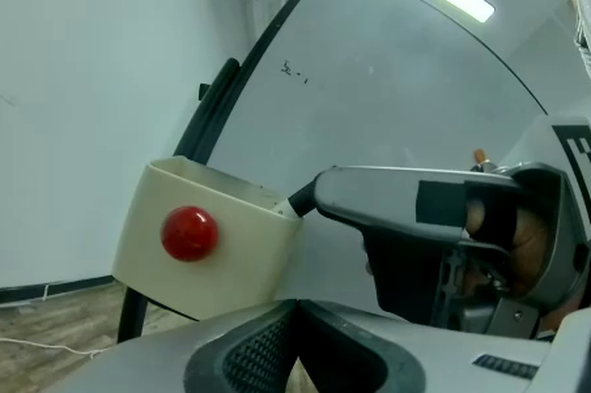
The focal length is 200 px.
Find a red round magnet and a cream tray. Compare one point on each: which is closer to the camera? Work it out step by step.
Red round magnet: pixel (188, 233), depth ~ 9.1 cm
Cream tray: pixel (237, 253), depth ~ 11.1 cm
Comparison: 9.1 < 11.1
Closer: red round magnet
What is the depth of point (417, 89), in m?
0.29
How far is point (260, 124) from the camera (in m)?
0.23
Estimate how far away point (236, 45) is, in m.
2.06
